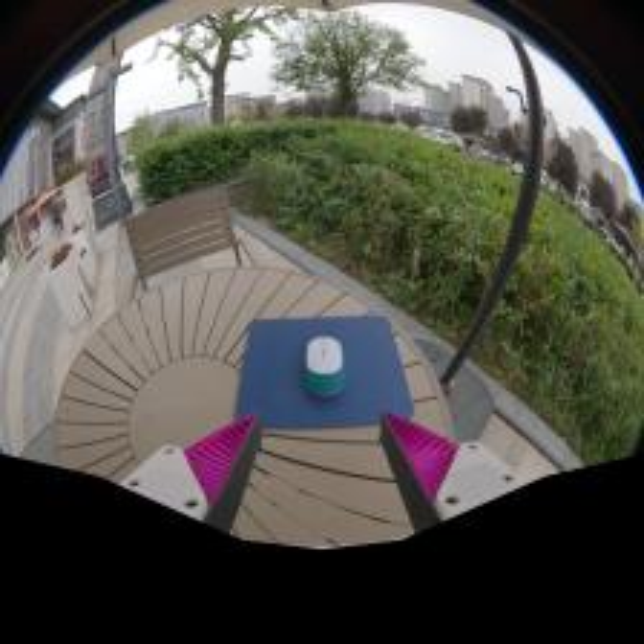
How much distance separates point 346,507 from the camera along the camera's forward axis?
0.24 metres

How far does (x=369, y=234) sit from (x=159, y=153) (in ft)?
8.64

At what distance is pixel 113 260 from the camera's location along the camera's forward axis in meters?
2.16

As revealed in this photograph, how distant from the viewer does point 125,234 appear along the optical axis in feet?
8.81

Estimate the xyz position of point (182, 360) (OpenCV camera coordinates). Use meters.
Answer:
(-0.247, 0.070, 0.392)

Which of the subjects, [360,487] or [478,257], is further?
[478,257]

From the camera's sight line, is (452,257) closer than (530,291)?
No

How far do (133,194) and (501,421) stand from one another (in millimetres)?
5620

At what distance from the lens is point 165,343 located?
41.8 centimetres

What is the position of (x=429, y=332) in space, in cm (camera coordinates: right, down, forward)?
(62.1, 6.4, 136.3)

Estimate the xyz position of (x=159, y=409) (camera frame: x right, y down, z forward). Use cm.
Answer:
(-26.2, 14.3, 32.3)

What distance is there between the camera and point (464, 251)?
1144mm

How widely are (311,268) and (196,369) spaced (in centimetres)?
152.4

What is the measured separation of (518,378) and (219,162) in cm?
371.8

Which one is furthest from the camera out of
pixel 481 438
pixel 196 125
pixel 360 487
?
pixel 196 125

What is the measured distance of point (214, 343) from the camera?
422mm

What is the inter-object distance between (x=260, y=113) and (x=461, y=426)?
546.9cm

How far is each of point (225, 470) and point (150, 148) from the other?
3.41m

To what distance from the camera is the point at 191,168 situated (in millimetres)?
2379

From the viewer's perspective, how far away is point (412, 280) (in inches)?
59.46

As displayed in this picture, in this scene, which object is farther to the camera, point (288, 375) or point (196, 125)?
point (196, 125)

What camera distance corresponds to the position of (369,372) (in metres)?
0.38

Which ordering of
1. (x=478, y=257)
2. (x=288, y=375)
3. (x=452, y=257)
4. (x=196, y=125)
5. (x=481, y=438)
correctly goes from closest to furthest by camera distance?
(x=288, y=375), (x=481, y=438), (x=478, y=257), (x=452, y=257), (x=196, y=125)
